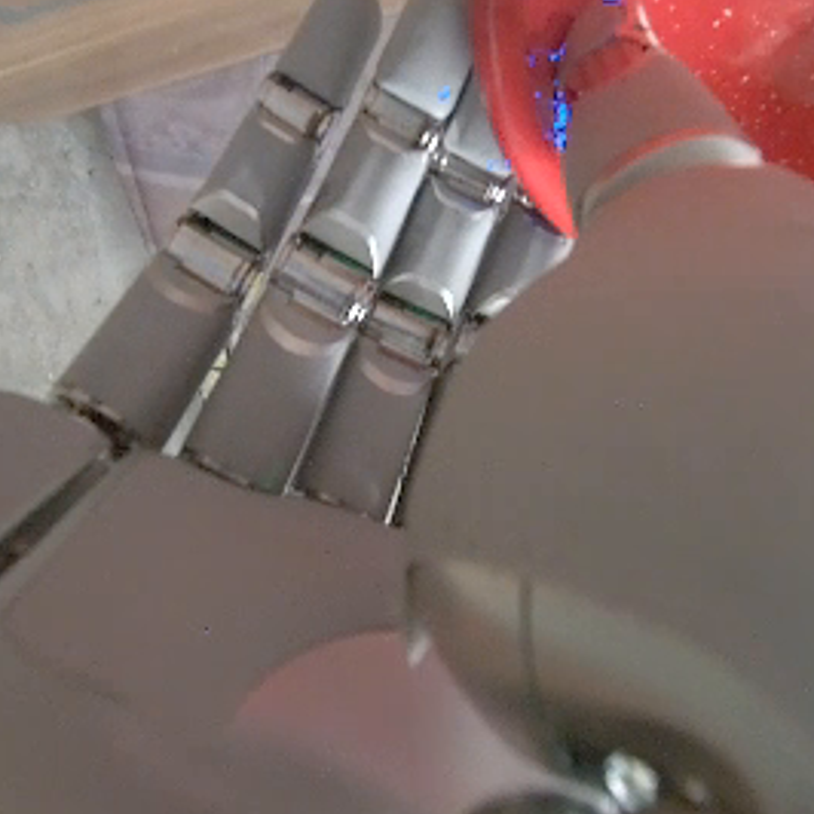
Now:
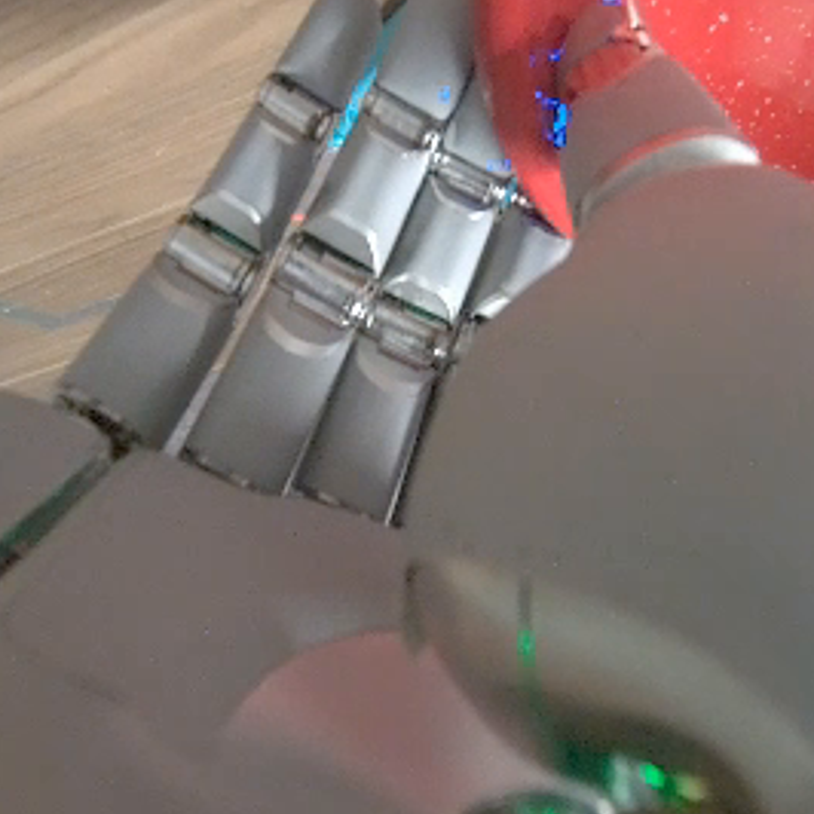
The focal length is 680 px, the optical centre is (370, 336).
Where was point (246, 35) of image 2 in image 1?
out of view
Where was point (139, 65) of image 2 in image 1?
out of view
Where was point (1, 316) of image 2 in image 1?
out of view
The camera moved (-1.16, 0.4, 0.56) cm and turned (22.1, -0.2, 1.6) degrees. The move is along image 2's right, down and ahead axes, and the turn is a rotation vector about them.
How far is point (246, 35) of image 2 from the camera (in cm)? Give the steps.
In image 1: out of view, so can't triangulate
Estimated depth ≈ 23.7 cm
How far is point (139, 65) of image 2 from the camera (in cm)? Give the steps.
In image 1: out of view, so can't triangulate
Estimated depth ≈ 23.9 cm
